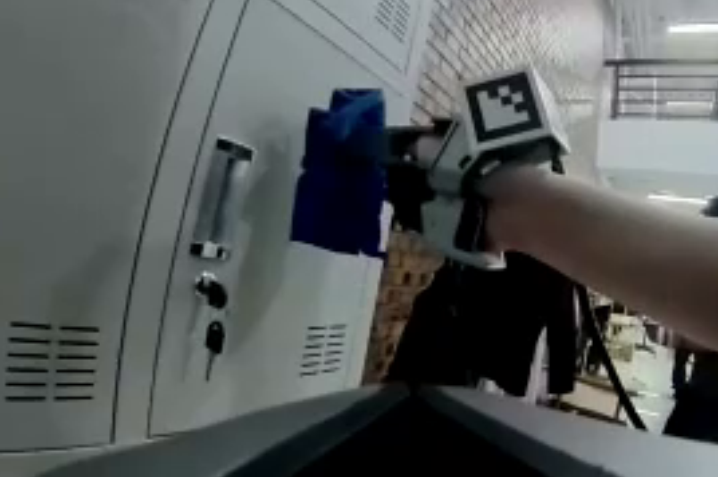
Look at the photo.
### How wide is the blue cloth seen at column 341, row 186, so I know how far to open the claw?
7.5 cm.

### How long is the blue cloth seen at column 341, row 186 please?
15.6 cm.

### Find the depth of the blue cloth seen at column 341, row 186.
37.5 cm.

